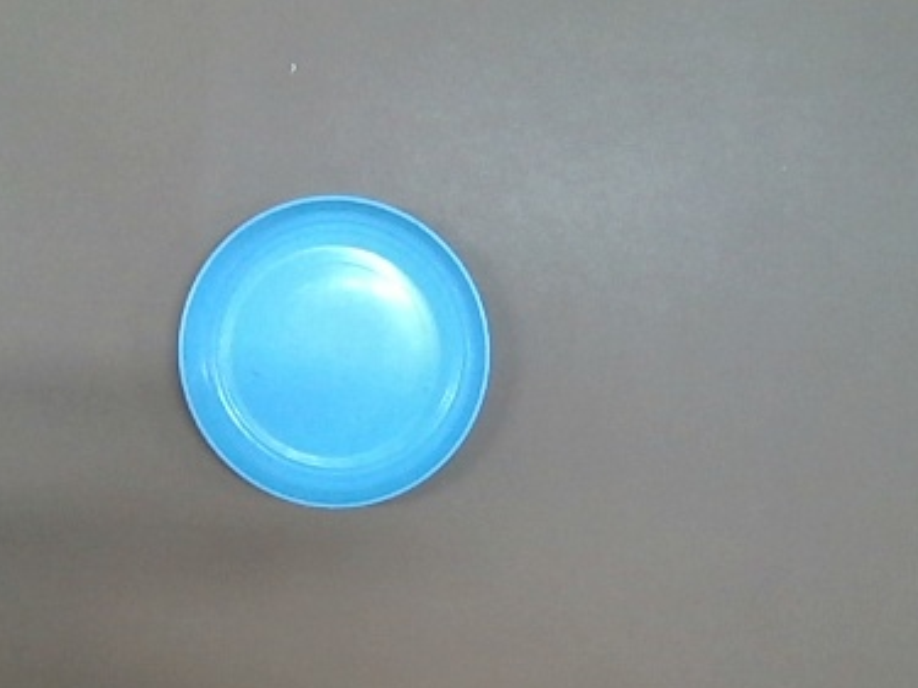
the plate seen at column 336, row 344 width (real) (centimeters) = 19.5
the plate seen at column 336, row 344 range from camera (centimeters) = 60.9
